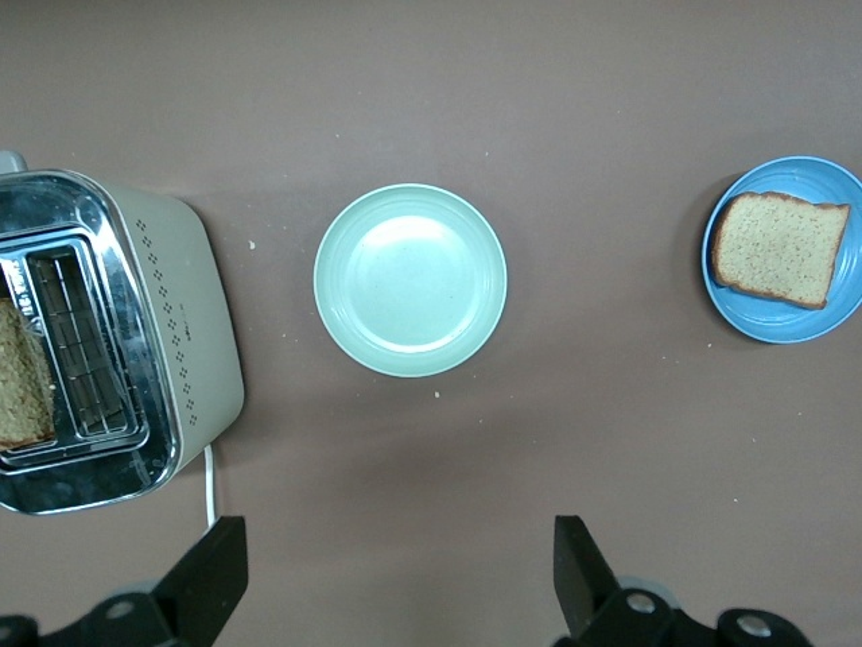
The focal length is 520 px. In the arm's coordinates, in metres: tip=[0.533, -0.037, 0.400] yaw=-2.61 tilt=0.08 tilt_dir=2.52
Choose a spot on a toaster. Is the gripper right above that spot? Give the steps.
Toaster: at (112, 282)
Spot straight below the gripper: (413, 328)
Error right in the image ≈ -0.212 m
Error up in the image ≈ 0.066 m
Image right, in the arm's axes = (cos(yaw), sin(yaw)) = (cos(-2.61), sin(-2.61)) = (-0.862, -0.507)
Image up, in the arm's axes = (-sin(yaw), cos(yaw)) = (0.507, -0.862)
Move = error right * image right + error up * image up = -0.212 * (-0.862, -0.507) + 0.066 * (0.507, -0.862) = (0.216, 0.051) m
Goal = tip + move = (0.533, -0.037) + (0.216, 0.051) = (0.749, 0.014) m
Distance to move = sqrt(0.216^2 + 0.051^2) = 0.222 m
Lined up (within 0.02 m)? 0.222 >= 0.02, so no
